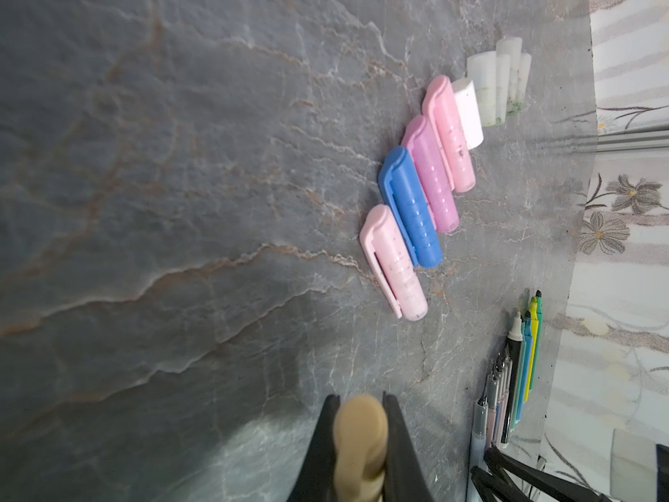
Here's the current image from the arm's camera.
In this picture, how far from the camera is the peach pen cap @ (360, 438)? 7.2 cm.
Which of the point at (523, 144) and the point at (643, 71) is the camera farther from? The point at (643, 71).
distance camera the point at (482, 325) 22.6 cm.
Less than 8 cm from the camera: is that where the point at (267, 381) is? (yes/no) No.
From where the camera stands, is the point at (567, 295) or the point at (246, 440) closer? The point at (246, 440).
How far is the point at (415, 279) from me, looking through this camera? 12.6 cm.
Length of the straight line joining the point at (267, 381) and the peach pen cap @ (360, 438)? 3.8 cm.
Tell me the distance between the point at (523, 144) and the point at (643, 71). 50.2 cm.
